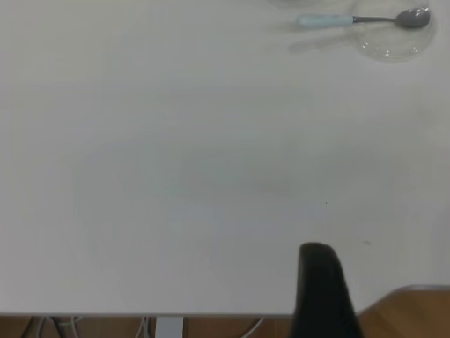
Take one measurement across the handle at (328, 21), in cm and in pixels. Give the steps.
Physical span ≈ 5.9 cm
Edges: (296, 21), (353, 21)
Apparent span = 353 − 296 = 57 px
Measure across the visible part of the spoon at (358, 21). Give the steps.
Physical span ≈ 13.4 cm
Edges: (298, 25), (430, 17)
Apparent span = √((430 − 298)² + (25 − 17)²) = 132 px
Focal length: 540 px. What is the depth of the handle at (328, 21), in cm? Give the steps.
Depth = focal length × physical span / apparent span = 540 × 5.9 / 57 = 55.9 cm
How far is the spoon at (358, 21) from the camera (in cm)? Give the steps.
Depth = focal length × physical span / apparent span = 540 × 13.4 / 132 = 54.8 cm
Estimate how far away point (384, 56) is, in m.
0.546
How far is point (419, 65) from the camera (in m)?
0.539
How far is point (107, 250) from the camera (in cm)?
47.2
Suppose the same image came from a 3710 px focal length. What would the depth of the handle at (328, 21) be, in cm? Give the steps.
Depth = focal length × physical span / apparent span = 3710 × 5.9 / 57 = 384.0 cm
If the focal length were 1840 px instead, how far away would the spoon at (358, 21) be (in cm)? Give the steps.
Depth = focal length × physical span / apparent span = 1840 × 13.4 / 132 = 186.8 cm
